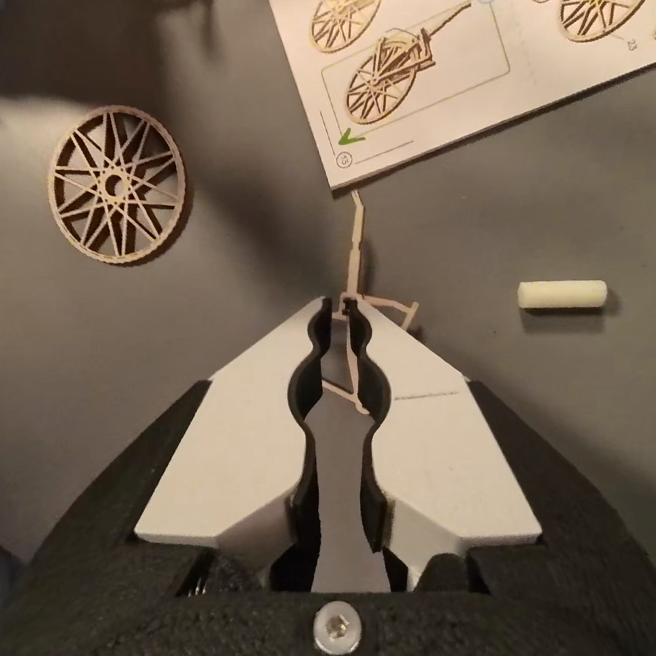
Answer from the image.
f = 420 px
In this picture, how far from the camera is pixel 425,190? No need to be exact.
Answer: In camera coordinates, pixel 425,190 has a depth of 16 cm.
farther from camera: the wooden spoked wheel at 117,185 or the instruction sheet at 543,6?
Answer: Of the pair the wooden spoked wheel at 117,185 and the instruction sheet at 543,6, the one farther out is the wooden spoked wheel.
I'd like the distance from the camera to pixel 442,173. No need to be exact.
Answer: Measured from the camera, pixel 442,173 is 16 cm away.
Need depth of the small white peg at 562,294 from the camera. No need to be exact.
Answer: The distance between the lens and the small white peg at 562,294 is 15 cm.
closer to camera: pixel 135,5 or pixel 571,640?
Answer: Between pixel 135,5 and pixel 571,640, the lens is nearest to pixel 571,640.
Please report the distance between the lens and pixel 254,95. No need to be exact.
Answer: The distance from the camera to pixel 254,95 is 17 cm.
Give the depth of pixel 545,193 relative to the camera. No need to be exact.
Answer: Along the camera's viewing axis, pixel 545,193 is 15 cm out.
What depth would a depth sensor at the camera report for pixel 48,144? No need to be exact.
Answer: The camera's distance to pixel 48,144 comes out to 19 cm.
